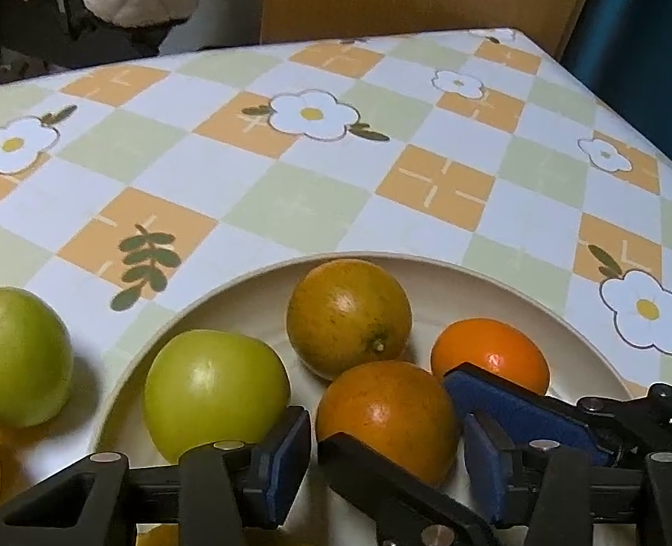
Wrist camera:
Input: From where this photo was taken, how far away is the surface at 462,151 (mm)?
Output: The camera is 323 mm from the surface at 462,151.
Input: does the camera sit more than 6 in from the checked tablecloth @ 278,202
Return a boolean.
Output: true
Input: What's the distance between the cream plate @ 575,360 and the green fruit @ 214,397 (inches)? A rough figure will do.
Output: About 5 in apart.
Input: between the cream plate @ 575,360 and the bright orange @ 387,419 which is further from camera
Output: The cream plate, it's more distant.
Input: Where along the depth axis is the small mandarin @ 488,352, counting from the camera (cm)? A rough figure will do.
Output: Around 18 cm.
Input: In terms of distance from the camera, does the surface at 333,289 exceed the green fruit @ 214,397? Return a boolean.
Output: true
